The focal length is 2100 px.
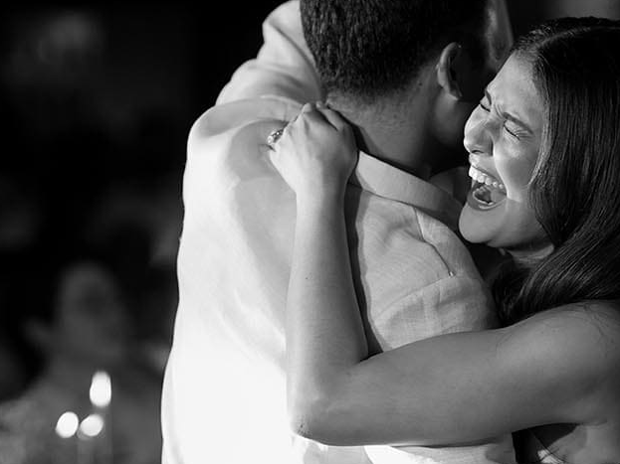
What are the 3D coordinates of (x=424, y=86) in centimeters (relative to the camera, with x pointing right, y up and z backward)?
(12, 15, -221)

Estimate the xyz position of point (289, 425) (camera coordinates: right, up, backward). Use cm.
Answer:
(-2, -20, -214)

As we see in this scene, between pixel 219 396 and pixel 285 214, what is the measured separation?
0.21 m

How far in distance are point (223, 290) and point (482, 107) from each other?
0.35 meters

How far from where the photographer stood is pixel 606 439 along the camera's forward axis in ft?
6.90

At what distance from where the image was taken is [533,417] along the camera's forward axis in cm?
204

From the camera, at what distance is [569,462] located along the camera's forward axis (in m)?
2.13

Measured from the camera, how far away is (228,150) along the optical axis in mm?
2272

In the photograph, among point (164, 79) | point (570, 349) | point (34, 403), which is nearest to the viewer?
point (570, 349)

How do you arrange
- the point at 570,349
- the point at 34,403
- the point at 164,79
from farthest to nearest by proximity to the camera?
the point at 164,79 > the point at 34,403 > the point at 570,349

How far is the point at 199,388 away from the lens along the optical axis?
89.8 inches

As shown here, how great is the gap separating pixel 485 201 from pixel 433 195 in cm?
6

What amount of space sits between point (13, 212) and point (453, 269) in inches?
239

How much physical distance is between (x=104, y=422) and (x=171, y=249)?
2691mm

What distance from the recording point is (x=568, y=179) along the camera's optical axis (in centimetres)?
209

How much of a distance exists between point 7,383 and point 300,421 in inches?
164

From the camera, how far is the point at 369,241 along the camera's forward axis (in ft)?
7.03

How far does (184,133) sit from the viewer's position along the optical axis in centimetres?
1213

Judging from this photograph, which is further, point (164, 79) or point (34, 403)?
point (164, 79)

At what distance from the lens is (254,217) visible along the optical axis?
7.30 ft

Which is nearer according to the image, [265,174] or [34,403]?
[265,174]

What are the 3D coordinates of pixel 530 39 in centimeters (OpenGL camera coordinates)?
(23, 20, -215)
